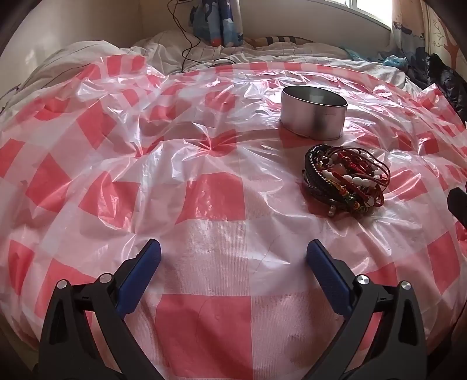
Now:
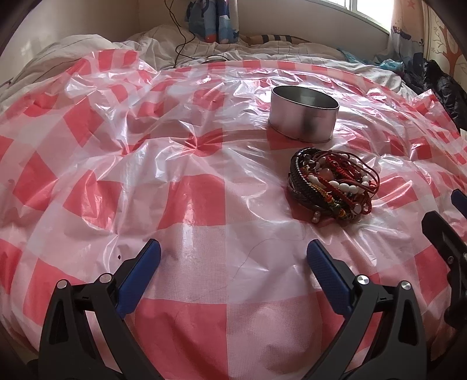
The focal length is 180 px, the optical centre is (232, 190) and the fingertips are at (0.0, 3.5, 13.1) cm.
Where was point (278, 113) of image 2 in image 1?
[288, 113]
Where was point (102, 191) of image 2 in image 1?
[118, 192]
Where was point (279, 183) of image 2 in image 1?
[294, 180]
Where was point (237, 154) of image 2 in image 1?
[252, 153]
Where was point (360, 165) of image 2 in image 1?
[371, 159]
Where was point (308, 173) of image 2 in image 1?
[321, 168]
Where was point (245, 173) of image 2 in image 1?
[261, 171]
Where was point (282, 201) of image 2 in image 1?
[298, 197]
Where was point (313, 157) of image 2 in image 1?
[326, 154]
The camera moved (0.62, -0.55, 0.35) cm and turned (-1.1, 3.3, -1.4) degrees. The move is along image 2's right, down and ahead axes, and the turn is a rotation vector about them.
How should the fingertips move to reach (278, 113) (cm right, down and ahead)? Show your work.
Same point in image 1: (288, 113)
Lens distortion: too large to triangulate
Depth ≈ 20.9 cm
Right of the camera ≈ 5.8 cm
Down from the camera ≈ -9.8 cm
From the fingertips = (right, down, depth) − fingertips = (5.8, -9.8, 20.9) − (0.0, 3.5, 13.1) = (5.8, -13.3, 7.8) cm
Between the fingers? no
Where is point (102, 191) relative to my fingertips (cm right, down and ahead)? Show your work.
Same point in image 1: (118, 192)
Lens distortion: too large to triangulate
Depth ≈ 15.0 cm
Right of the camera ≈ -13.3 cm
Down from the camera ≈ 0.1 cm
From the fingertips = (right, down, depth) − fingertips = (-13.3, 0.1, 15.0) − (0.0, 3.5, 13.1) = (-13.3, -3.4, 1.9) cm
Between the fingers? no
